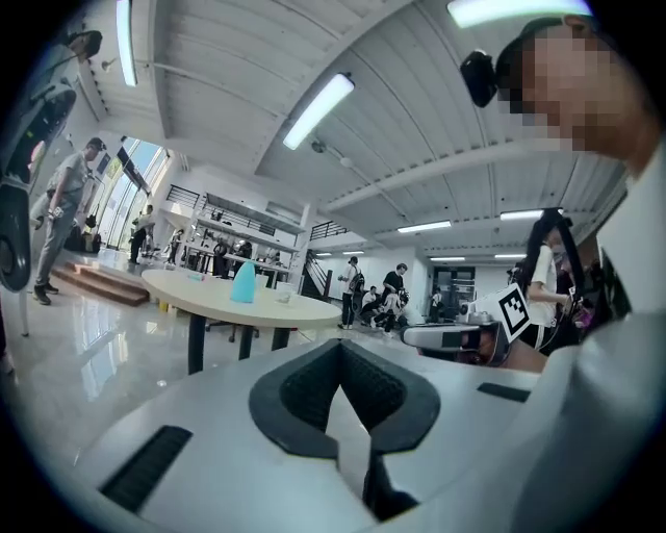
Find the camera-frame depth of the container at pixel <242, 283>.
Close to 0.47 m.
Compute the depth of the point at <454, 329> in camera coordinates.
0.16 m.
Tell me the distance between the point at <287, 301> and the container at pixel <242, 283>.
That's roughly 0.19 m.
